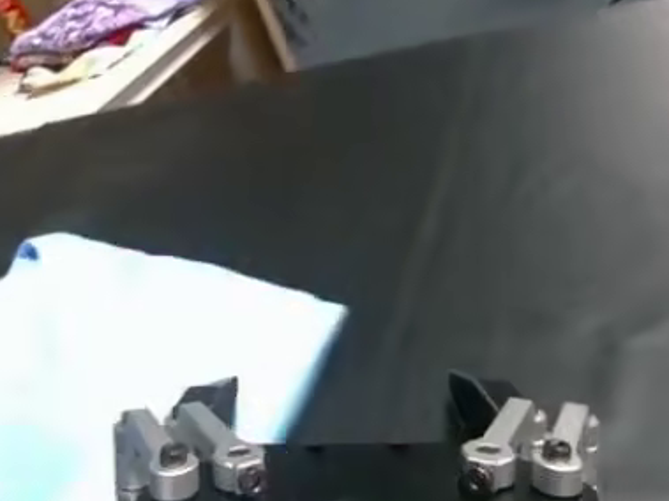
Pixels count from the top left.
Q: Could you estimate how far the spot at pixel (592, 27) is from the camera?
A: 55.4 centimeters
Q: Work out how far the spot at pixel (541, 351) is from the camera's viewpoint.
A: 27.3 centimeters
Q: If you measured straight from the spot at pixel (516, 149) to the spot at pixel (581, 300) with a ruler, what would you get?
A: 16.4 centimeters
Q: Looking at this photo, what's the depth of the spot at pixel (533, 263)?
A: 32.3 centimeters
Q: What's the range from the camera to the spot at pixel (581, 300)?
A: 29.3 centimeters
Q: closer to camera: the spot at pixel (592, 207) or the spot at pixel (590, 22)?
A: the spot at pixel (592, 207)
